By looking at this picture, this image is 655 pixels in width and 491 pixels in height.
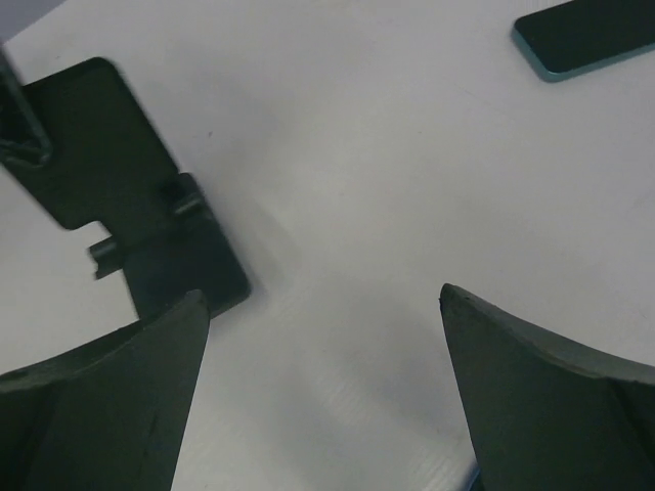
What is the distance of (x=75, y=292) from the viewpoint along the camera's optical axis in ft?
1.016

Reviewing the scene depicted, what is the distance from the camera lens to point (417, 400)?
0.813 feet

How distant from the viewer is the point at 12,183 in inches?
14.25

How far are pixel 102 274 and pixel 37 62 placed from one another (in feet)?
1.109

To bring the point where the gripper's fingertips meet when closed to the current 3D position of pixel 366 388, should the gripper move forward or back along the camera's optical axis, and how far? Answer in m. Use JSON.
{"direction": "forward", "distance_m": 0.105}

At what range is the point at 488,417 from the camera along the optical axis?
0.353 ft

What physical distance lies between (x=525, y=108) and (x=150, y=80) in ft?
1.132

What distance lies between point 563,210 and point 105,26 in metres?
0.488

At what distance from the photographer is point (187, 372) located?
0.128m

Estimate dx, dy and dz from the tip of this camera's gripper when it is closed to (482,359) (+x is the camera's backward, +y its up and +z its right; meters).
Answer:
(0.038, -0.013, 0.044)

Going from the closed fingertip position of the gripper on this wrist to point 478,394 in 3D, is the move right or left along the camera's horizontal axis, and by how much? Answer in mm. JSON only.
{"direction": "right", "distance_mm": 45}

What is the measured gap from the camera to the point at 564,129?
30.8 centimetres

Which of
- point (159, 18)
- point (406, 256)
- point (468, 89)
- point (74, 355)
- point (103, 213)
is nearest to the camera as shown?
point (74, 355)

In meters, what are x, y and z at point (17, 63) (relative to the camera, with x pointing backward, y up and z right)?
(-0.426, 0.201, -0.334)

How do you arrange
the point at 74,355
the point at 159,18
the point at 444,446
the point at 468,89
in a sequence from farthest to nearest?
the point at 159,18 > the point at 468,89 > the point at 444,446 > the point at 74,355

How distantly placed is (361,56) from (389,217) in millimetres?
167

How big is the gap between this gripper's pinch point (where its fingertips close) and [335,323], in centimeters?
12.8

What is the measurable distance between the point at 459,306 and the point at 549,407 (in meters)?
0.053

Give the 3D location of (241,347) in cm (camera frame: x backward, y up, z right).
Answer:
(-27.5, -6.6, -6.1)

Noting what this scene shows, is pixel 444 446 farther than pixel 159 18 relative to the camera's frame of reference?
No

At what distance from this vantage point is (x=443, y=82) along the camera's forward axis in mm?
341

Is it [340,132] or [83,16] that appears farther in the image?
[83,16]

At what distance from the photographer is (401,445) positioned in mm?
239

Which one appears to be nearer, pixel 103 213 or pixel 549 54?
pixel 103 213

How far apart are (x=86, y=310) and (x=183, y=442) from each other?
0.129 meters

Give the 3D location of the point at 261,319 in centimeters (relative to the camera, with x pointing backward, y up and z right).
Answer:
(-28.1, -4.8, -4.7)

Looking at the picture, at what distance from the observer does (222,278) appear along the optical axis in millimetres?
249
